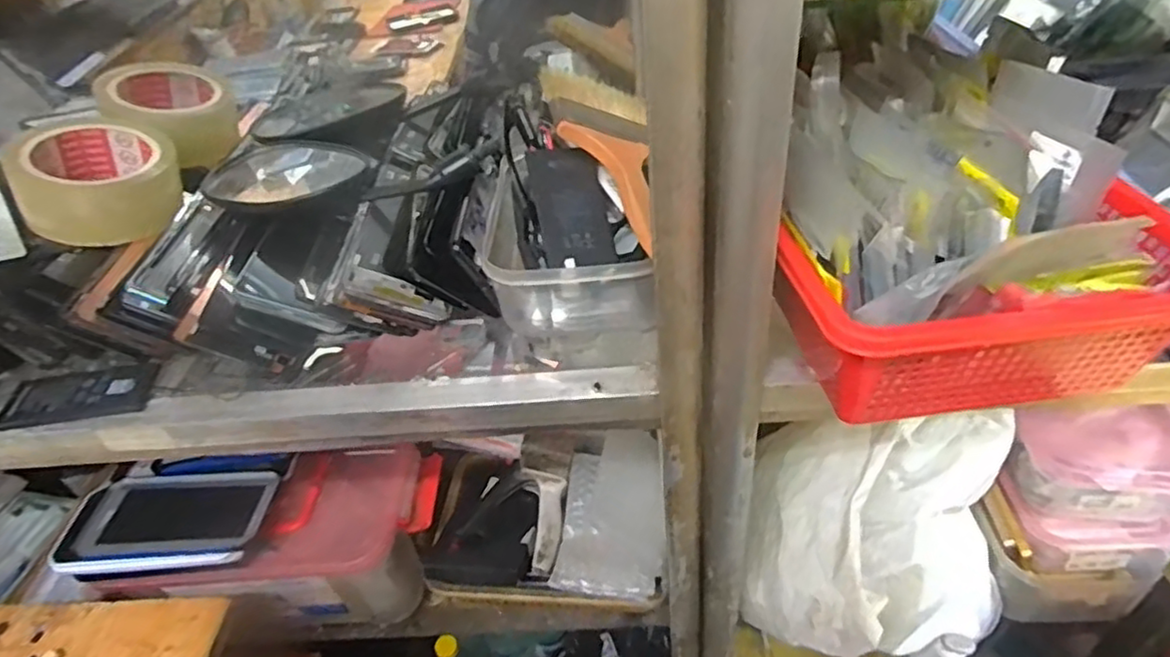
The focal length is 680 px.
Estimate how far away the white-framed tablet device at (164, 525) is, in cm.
67.7
